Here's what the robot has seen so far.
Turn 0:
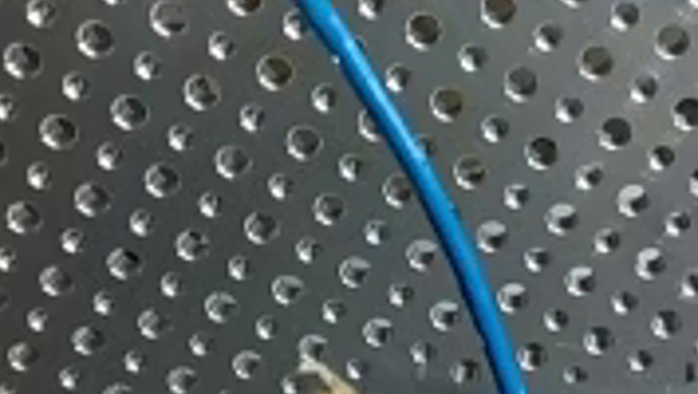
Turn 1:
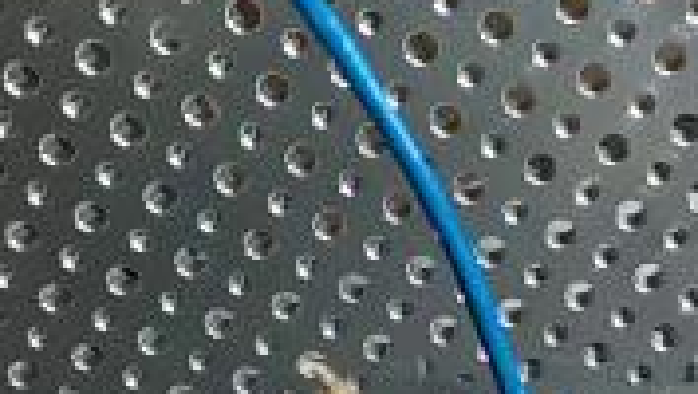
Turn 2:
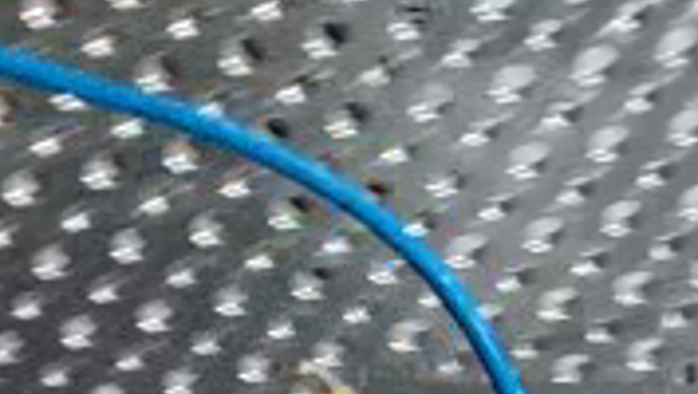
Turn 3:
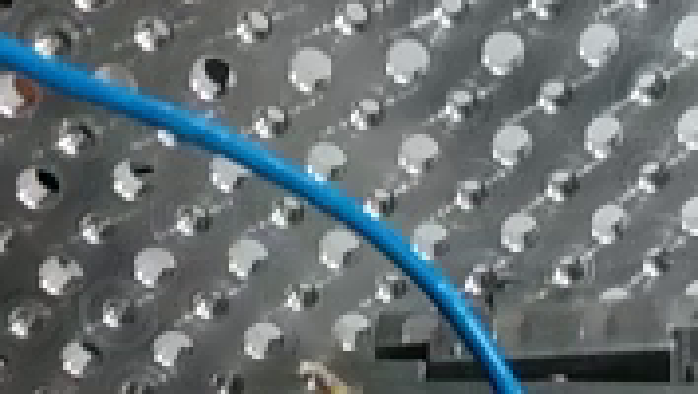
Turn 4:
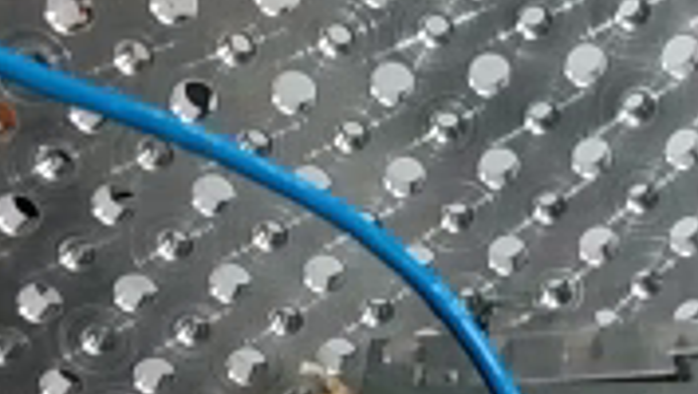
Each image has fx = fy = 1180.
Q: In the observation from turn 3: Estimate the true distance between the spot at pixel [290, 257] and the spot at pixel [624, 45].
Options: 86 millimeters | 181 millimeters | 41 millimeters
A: 86 millimeters
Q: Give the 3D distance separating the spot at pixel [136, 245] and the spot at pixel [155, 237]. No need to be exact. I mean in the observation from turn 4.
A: 5 millimeters
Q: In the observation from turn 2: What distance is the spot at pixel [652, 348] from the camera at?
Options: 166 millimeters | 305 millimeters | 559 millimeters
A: 305 millimeters
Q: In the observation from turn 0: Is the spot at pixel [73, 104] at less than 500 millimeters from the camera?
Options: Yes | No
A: Yes
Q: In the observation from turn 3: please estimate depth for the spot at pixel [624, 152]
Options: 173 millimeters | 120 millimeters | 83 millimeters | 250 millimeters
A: 250 millimeters
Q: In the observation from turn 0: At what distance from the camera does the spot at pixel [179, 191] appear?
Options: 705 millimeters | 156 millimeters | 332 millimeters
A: 332 millimeters
